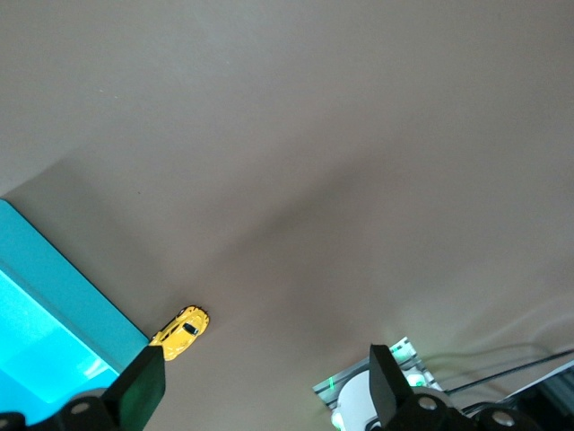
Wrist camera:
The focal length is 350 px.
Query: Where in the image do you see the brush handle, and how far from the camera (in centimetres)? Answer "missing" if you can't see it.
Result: missing
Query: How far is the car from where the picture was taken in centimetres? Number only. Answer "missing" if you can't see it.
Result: 52.3
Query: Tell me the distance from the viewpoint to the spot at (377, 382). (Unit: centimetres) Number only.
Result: 13.5
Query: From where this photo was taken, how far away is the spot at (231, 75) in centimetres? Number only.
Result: 43.4
